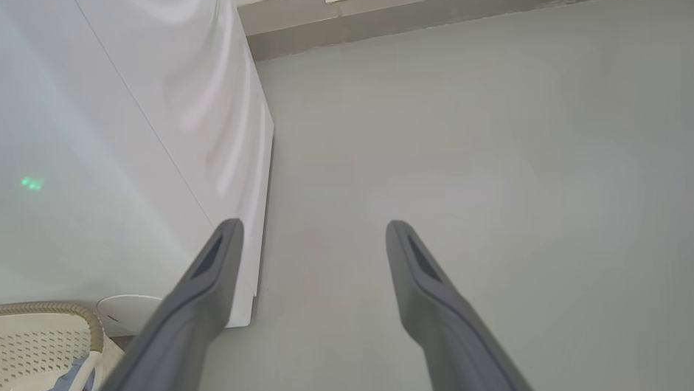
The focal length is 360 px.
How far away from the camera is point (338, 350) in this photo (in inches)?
17.05

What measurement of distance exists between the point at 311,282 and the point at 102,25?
38.3 centimetres

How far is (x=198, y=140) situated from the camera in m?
0.368

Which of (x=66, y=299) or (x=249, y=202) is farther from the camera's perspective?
(x=249, y=202)

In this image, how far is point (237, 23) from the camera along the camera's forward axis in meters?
0.578

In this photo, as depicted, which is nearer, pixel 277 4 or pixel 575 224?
pixel 575 224

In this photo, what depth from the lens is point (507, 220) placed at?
20.88 inches

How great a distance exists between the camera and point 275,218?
59.8 cm

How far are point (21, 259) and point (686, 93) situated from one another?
38.59 inches

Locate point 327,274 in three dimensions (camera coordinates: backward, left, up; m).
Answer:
(-0.510, 0.029, -0.111)

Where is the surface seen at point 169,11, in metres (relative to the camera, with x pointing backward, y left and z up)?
(-0.337, 0.173, 0.181)

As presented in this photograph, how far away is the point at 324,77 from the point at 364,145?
312 millimetres

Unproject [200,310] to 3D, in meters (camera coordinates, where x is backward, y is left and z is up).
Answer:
(-0.074, 0.031, -0.025)

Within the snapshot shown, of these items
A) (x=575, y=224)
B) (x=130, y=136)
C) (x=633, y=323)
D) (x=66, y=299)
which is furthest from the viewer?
(x=575, y=224)

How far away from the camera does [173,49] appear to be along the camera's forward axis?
1.105ft

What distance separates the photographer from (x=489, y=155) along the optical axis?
0.630m

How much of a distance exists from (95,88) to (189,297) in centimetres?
21.8

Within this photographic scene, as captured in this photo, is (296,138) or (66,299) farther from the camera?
(296,138)

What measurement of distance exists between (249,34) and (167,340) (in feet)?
3.533

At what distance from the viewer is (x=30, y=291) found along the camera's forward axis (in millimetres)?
351

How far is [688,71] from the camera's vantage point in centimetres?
70.3

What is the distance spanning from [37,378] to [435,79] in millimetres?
887

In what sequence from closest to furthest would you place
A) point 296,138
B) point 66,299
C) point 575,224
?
1. point 66,299
2. point 575,224
3. point 296,138
